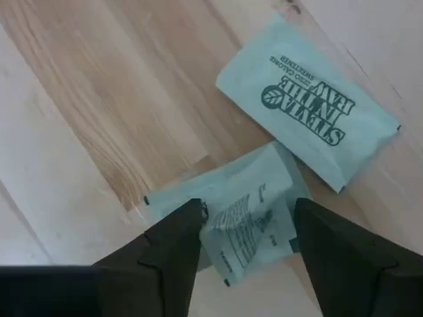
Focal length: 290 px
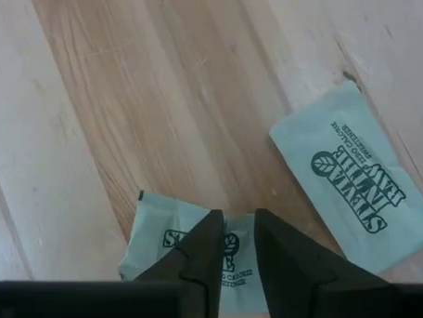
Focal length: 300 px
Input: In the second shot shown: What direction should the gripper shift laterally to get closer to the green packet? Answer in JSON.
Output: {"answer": "right"}
